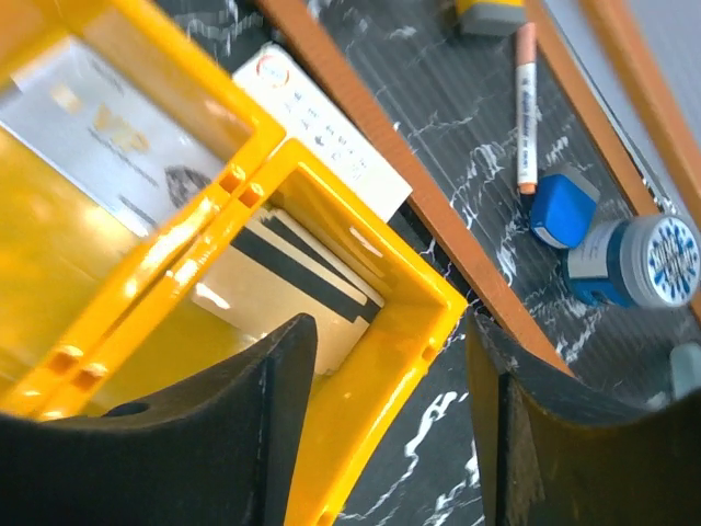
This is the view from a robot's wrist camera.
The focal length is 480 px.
Sideways bump of the pale black-striped card at (287, 274) with the gripper: trailing edge is left or right, camera view?
Options: left | right
right
In a list sorted by decreasing x-coordinate, would an object exactly at the image centre come after or before the blue cap at (561, 206)?
Options: after | before
after
Which half of the photo could be discarded by mistake without losing the greyish card at (90, 132), left or right?
Options: left | right
right
If the robot turns its camera a little to the left, does the blue cap at (561, 206) move toward the middle of the view?
Options: no | yes
no
To push the pale black-striped card at (287, 274) away from the gripper, which side of it should your hand go on, left or right, as seen from the camera?
Options: left | right
right
If this were one lens of a stereo pair, which would show the smaller disparity between left and right images: the blue cap at (561, 206) or the greyish card at (90, 132)?
Options: the blue cap | the greyish card
the blue cap
